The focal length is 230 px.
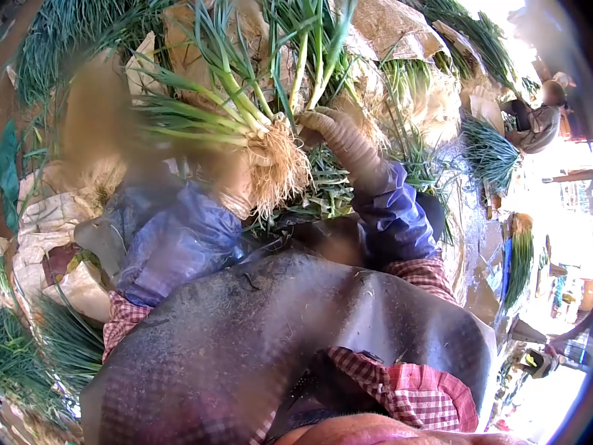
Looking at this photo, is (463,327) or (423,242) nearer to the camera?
(463,327)

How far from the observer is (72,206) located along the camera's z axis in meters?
0.539

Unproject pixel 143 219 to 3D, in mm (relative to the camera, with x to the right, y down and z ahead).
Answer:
(-231, -6, 289)

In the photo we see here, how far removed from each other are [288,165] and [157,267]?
22.0cm

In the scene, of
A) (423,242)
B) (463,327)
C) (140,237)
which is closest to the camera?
(463,327)

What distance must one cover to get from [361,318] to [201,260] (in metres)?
0.210

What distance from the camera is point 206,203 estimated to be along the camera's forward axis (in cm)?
28.4

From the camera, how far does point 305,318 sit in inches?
8.72

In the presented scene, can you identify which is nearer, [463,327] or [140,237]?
[463,327]

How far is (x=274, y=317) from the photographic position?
21.3 centimetres

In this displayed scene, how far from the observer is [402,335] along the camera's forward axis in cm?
17.6

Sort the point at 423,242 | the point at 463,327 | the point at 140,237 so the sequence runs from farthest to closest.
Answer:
the point at 423,242 > the point at 140,237 > the point at 463,327

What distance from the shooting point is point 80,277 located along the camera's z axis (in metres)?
0.486

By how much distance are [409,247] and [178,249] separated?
343 millimetres

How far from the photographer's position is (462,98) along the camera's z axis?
1.029 meters

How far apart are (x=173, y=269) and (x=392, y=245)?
0.328 metres

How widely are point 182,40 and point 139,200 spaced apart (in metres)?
0.464

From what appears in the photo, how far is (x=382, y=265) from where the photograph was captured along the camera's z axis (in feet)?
1.252

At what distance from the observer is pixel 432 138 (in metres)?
0.902

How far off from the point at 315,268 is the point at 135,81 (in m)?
0.740

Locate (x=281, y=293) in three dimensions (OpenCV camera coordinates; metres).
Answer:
(-0.015, 0.078, 0.239)

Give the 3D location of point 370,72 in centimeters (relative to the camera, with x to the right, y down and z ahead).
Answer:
(24.2, -45.8, 56.6)
